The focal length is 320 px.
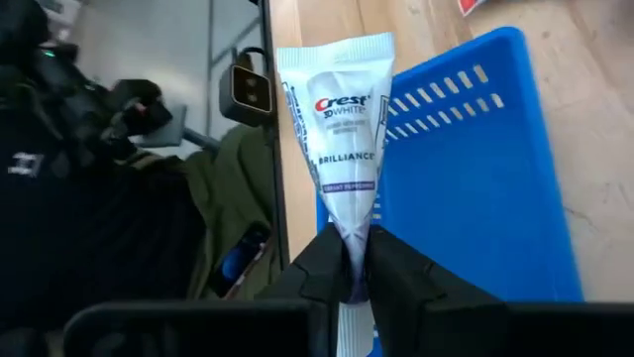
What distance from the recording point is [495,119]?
0.178 metres

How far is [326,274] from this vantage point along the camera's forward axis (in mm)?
69

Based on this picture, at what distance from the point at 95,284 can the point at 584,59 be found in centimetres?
50.5

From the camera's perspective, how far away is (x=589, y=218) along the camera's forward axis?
0.144m

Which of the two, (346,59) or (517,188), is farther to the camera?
(517,188)

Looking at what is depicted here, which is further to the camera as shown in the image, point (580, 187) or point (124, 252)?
point (124, 252)

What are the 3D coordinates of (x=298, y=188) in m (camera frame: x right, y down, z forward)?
(-0.018, 0.007, 0.287)

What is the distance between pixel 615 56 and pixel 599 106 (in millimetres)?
24

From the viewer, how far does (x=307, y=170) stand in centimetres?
28.4

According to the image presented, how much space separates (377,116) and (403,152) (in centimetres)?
12.9

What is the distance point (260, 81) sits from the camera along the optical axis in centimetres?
31.1

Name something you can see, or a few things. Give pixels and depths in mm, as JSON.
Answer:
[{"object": "white toothpaste tube", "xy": [337, 129], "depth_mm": 92}]

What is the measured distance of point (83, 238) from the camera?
1.289ft

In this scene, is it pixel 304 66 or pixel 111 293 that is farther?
pixel 111 293

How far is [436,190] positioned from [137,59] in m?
2.554

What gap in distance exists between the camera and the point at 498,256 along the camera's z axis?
0.544ft

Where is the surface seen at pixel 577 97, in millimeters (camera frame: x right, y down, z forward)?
(126, -40, 155)

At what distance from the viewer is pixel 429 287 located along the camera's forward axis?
0.207ft
